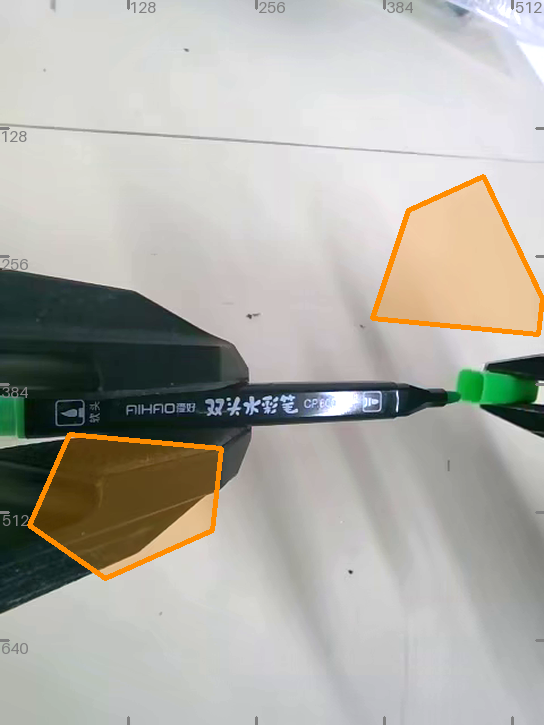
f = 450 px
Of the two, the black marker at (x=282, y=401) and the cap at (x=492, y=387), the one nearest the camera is the black marker.
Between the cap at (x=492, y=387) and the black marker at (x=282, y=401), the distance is 65mm.
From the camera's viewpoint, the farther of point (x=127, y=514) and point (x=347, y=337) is point (x=347, y=337).
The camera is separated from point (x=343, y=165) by 278mm.
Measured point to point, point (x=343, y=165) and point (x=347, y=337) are 127mm apart.
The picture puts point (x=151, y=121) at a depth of 225mm.
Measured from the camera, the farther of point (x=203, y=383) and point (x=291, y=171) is point (x=291, y=171).
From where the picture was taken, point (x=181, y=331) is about 74mm away.
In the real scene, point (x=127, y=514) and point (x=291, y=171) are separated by 234mm, point to point.
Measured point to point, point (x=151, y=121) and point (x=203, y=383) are 201mm apart.
